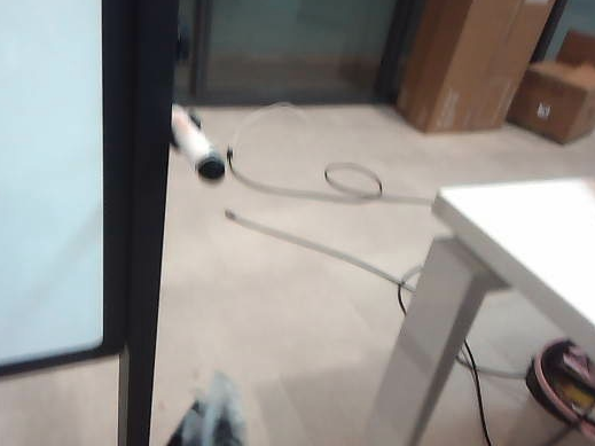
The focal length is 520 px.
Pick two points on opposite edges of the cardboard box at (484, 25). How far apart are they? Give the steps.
Actual size ~ 58.5 cm
Edge pixels: (427, 2), (534, 45)
Size in the image = sqrt((534 - 427)**2 + (45 - 2)**2) = 115 px
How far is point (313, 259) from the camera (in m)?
1.623
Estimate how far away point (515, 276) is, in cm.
42.3
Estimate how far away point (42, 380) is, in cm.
115.1
